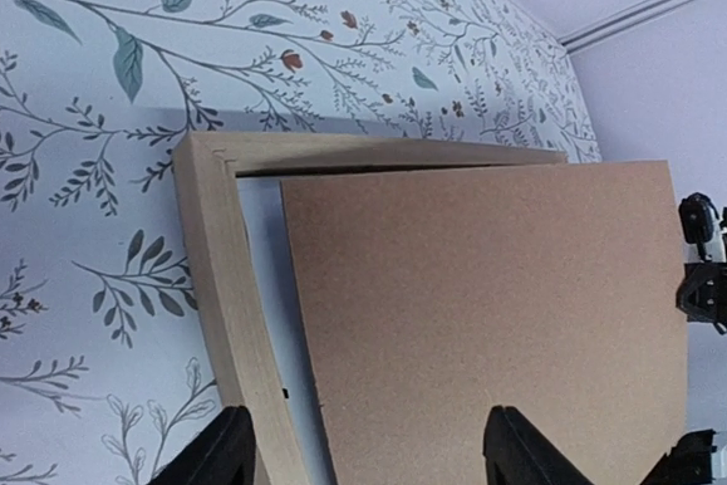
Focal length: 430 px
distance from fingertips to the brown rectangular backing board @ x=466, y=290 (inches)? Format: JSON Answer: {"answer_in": 4.9}
